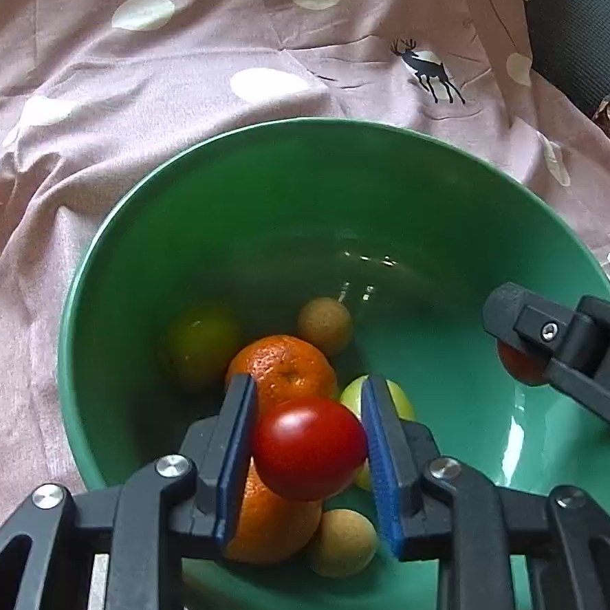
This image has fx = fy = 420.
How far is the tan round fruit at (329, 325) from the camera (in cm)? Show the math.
Actual span ≈ 2.5 cm
Edges: (302, 307), (350, 340)
Span in the image = √((350 − 302)² + (340 − 307)²) = 58 px
Depth = focal length × actual span / span in the image = 420 × 2.5 / 58 = 18.1 cm
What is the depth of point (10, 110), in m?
0.258
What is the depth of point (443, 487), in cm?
7.1
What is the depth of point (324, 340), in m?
0.177
